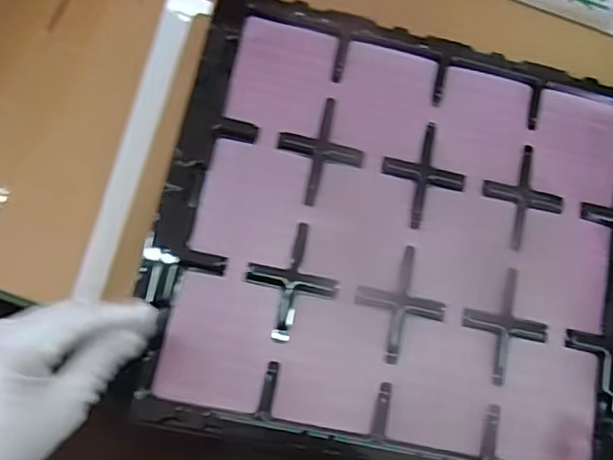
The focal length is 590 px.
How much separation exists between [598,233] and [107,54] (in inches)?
16.96

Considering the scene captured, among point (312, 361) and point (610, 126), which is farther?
point (610, 126)

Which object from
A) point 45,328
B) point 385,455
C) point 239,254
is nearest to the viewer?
point 45,328

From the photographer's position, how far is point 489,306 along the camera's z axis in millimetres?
434

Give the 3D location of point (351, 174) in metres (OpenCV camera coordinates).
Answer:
(0.037, -0.042, 0.463)

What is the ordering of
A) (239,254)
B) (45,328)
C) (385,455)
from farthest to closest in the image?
(239,254)
(385,455)
(45,328)

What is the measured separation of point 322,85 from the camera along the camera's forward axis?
0.484 m

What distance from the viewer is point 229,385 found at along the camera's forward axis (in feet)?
1.378

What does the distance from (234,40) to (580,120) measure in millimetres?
287

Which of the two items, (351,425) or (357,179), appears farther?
(357,179)

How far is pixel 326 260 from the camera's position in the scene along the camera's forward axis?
0.447 m

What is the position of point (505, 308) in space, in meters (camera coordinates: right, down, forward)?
(0.152, 0.060, 0.433)

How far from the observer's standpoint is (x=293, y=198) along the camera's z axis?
1.508ft

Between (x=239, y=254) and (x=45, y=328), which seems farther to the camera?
(x=239, y=254)

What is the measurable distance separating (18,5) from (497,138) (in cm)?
40.5

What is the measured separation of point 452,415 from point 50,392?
0.260 m

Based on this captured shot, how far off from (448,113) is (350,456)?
27.7 cm

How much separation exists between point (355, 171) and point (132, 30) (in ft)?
0.754

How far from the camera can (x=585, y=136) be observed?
477 mm

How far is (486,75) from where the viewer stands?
1.593 ft

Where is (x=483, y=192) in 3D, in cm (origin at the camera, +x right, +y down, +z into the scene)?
(14.2, -2.9, 46.1)

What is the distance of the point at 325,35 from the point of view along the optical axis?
0.491 m

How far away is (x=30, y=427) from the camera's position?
33.3cm
